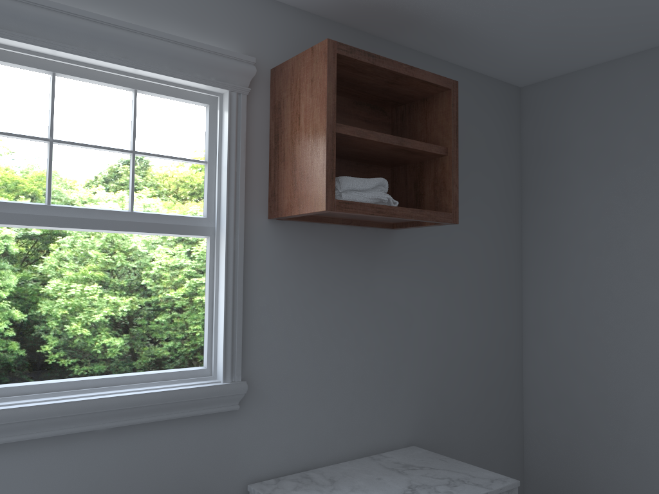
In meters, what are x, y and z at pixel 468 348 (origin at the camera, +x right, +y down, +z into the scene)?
(0.68, 0.50, 2.77)

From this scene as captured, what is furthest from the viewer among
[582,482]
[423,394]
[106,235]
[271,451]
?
[106,235]

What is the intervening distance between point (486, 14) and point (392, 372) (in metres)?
1.52

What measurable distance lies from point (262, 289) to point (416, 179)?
79 centimetres

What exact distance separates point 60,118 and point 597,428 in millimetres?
14027

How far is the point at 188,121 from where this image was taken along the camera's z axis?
1495 centimetres

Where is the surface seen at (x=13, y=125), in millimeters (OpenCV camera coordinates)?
(-7315, -2826, 13225)

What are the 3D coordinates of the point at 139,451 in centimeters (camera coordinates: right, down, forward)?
(-60, 65, 180)

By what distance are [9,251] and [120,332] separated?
9.72 ft

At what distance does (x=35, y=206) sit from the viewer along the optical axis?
1.71m

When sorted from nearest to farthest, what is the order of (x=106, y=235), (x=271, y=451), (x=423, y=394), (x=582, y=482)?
(x=271, y=451)
(x=423, y=394)
(x=582, y=482)
(x=106, y=235)

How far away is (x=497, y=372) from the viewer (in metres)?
2.90

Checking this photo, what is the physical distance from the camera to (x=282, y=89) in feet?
6.80

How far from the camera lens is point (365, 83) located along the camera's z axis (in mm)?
2178

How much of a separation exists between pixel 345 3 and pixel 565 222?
1549 mm

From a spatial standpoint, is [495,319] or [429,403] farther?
[495,319]

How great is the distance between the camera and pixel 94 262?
1327 centimetres

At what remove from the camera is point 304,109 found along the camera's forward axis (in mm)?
1954

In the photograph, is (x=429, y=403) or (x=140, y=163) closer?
(x=429, y=403)

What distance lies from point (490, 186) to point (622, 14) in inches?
38.0

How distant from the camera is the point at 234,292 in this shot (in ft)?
6.57

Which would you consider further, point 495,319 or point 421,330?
point 495,319

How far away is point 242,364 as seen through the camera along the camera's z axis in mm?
2029
